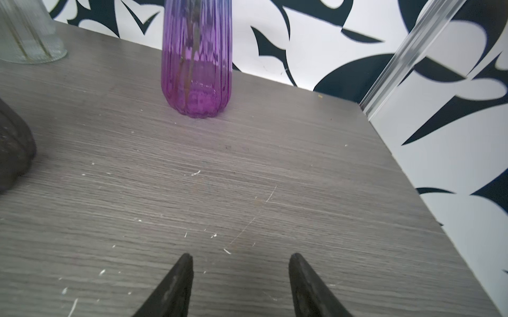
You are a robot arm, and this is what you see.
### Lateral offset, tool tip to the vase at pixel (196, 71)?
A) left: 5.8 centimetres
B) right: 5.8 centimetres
A) left: 5.8 centimetres

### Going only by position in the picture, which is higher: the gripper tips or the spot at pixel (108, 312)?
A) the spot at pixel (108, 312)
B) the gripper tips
B) the gripper tips

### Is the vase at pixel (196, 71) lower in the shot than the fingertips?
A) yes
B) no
B) no

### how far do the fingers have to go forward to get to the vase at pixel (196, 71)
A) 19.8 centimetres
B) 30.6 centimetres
A) 19.8 centimetres

